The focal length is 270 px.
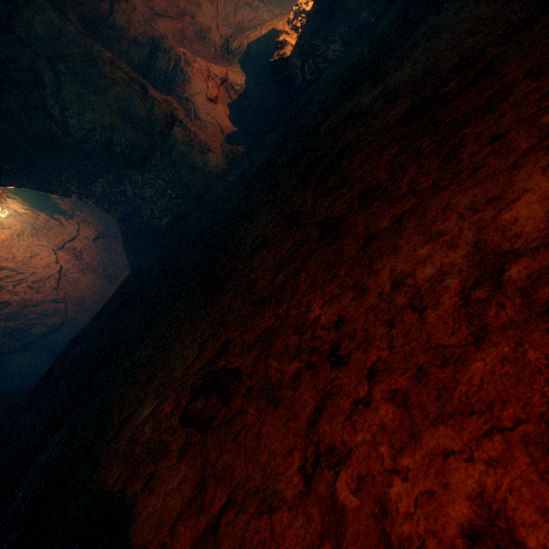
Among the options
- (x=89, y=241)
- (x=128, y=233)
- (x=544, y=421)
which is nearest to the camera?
(x=544, y=421)

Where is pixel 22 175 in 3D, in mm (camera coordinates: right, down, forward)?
(-5779, -2274, 6301)

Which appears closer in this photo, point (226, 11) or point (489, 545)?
point (489, 545)

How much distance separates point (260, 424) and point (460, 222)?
711 millimetres

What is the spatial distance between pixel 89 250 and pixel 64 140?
7.67 metres

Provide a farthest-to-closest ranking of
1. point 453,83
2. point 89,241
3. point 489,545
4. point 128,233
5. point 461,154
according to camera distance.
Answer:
point 89,241 → point 128,233 → point 453,83 → point 461,154 → point 489,545

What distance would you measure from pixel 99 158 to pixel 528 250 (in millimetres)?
7327

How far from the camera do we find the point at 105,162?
6.02m

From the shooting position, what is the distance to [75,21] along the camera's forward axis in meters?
4.94

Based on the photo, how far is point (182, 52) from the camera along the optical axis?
5863 mm

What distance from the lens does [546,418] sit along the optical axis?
1.17ft

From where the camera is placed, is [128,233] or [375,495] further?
[128,233]

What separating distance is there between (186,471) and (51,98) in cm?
627

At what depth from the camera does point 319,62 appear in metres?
5.21

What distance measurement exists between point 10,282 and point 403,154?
13.1 meters

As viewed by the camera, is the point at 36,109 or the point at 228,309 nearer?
the point at 228,309

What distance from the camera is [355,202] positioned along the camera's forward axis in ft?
3.68

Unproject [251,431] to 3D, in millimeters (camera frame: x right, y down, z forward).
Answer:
(-60, 414, 725)

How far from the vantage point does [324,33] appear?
4973 millimetres

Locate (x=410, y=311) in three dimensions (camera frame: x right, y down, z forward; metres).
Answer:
(0.30, 0.08, 0.61)

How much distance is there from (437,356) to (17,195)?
1391 centimetres

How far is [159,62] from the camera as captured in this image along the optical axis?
19.5 feet

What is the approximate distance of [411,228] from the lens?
763 mm
